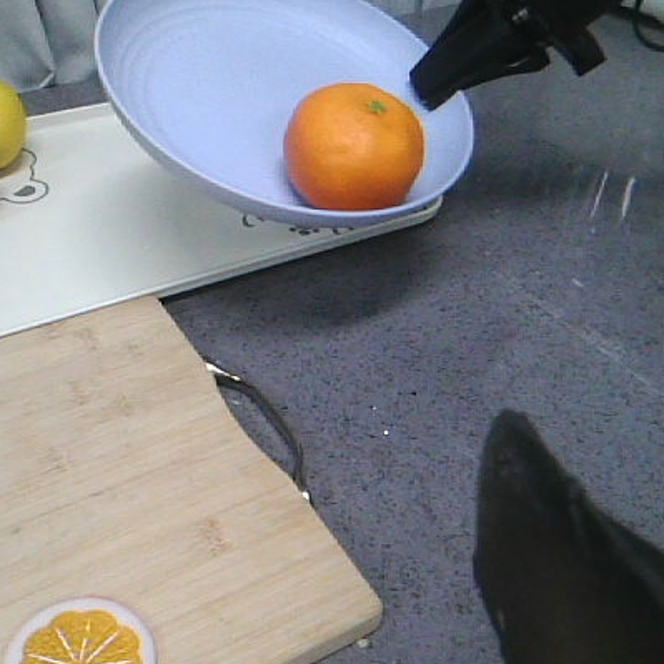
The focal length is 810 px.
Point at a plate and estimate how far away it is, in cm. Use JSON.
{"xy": [202, 84], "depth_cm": 49.5}
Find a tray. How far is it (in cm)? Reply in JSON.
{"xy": [87, 232], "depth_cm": 57.4}
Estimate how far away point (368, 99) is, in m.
0.46
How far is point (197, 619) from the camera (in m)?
0.33
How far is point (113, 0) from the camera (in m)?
0.46
